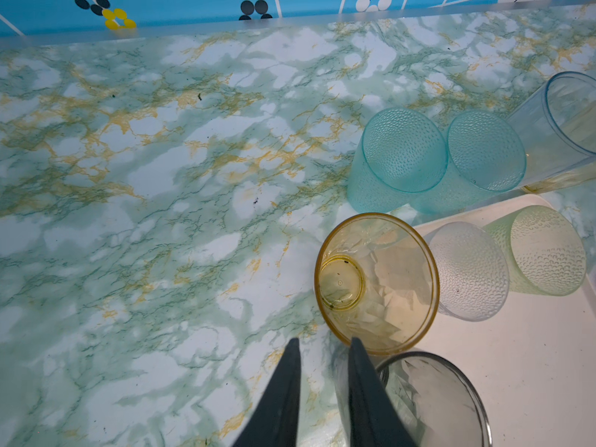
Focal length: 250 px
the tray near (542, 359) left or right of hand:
Right
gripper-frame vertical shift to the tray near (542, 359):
Down by 19.6 centimetres
